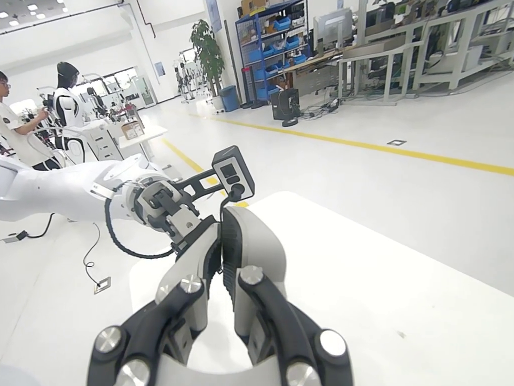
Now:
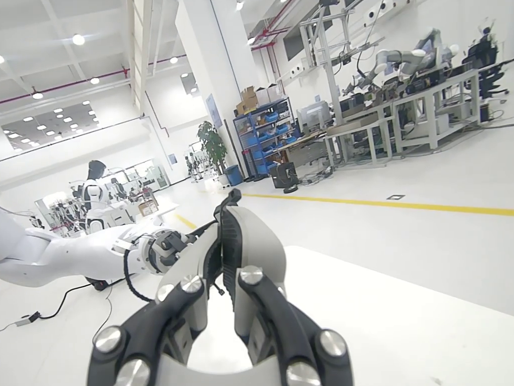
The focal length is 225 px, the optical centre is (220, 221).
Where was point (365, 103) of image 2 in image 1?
[395, 18]
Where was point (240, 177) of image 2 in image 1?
[237, 101]
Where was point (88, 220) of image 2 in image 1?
[65, 139]
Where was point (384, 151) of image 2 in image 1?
[399, 86]
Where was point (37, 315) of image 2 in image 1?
[24, 233]
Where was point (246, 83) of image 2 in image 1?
out of view
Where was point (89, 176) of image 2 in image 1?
[59, 83]
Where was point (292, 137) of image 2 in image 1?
[301, 55]
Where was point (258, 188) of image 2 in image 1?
[254, 117]
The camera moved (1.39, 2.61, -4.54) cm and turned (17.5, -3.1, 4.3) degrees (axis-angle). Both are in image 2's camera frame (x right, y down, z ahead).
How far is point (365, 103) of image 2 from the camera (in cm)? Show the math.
In image 1: (395, 18)
Lens distortion: small
With the camera's turn undone = (395, 18) rotated by (-17.5, 3.1, -4.3) degrees = (367, 103)
Parallax in x = 367 - 365 = 2 px, too small to triangulate
Depth ≈ 364.2 cm
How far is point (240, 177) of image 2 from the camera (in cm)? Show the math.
In image 1: (237, 101)
Lens distortion: small
With the camera's turn undone = (237, 101) rotated by (-17.5, 3.1, -4.3) degrees = (241, 177)
Parallax in x = 241 - 240 = 1 px, too small to triangulate
Depth ≈ 535.2 cm
